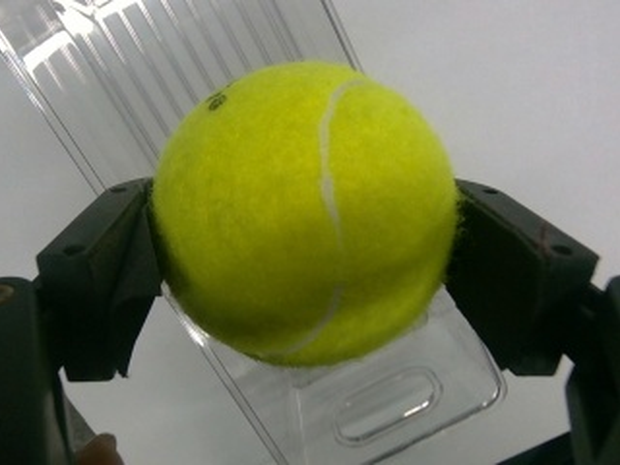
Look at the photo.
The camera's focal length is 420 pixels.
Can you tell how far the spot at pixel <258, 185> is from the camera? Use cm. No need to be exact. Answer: approximately 6 centimeters
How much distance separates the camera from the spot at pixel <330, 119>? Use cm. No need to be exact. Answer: approximately 6 centimeters
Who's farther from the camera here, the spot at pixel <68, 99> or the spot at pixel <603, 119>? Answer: the spot at pixel <603, 119>
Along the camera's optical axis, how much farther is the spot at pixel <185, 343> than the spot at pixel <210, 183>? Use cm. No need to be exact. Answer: approximately 17 centimeters
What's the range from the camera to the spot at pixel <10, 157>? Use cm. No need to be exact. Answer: approximately 20 centimeters
